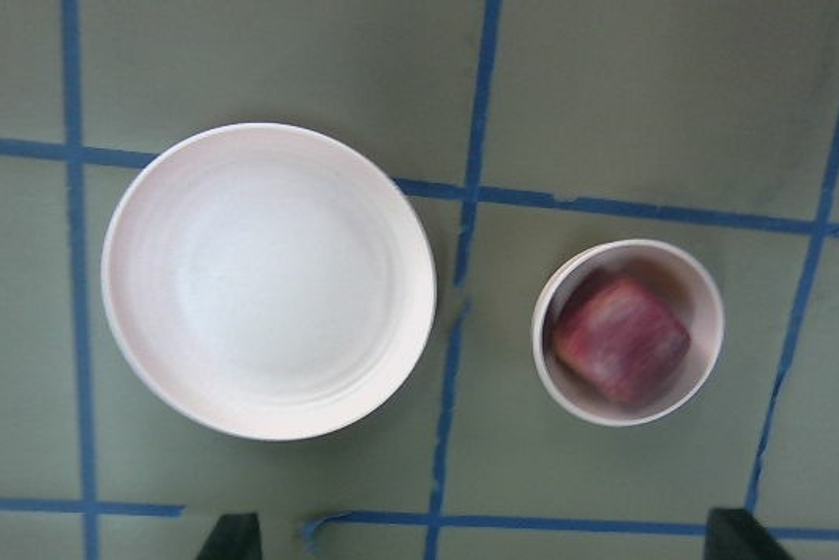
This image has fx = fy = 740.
How far must the fingertips go to be at the plate located at x=268, y=275?
Answer: The Euclidean distance from the gripper fingertips to the plate located at x=268, y=275 is 13.2in.
Hey, is the bowl located at x=669, y=270 within 17in of your fingertips right now? (Y/N)
Answer: Y
